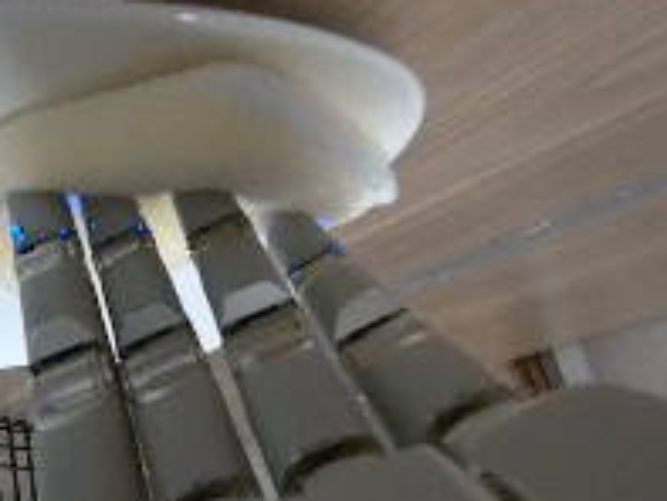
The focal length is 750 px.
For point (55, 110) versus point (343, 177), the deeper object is point (343, 177).
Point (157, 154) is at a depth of 14 centimetres.
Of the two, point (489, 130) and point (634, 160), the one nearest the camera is point (489, 130).
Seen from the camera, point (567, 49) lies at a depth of 22 centimetres.
